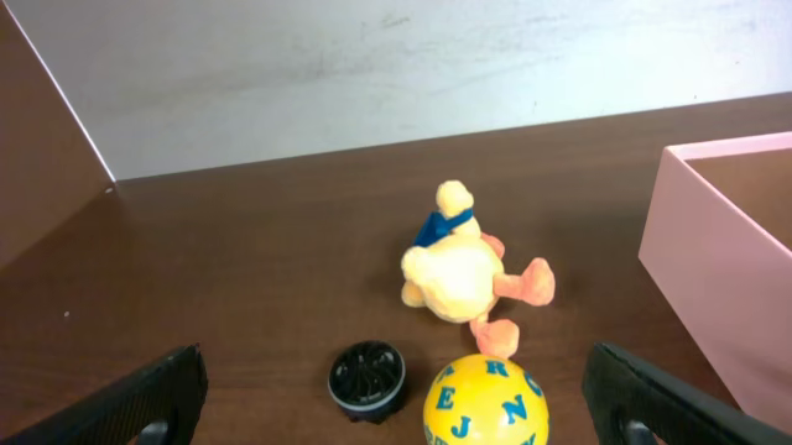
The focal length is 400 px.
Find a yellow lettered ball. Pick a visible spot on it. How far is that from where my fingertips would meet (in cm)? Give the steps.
Where the fingertips would meet: pixel (393, 365), depth ≈ 9.5 cm
Yellow lettered ball: pixel (485, 407), depth ≈ 20.6 cm
Forward = object depth − fingertip depth = 20.6 − 9.5 = 11.1 cm
Right of the fingertips ≈ 4.6 cm
Down from the fingertips ≈ 6.1 cm
Straight-line distance = √(forward² + right² + down²) = √(11.1² + 4.6² + 6.1²) = 13.5 cm
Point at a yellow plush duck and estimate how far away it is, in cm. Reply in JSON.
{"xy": [452, 266], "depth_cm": 28.9}
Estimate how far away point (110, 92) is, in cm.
60.6
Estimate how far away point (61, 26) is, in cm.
55.9
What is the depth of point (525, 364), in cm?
27.7
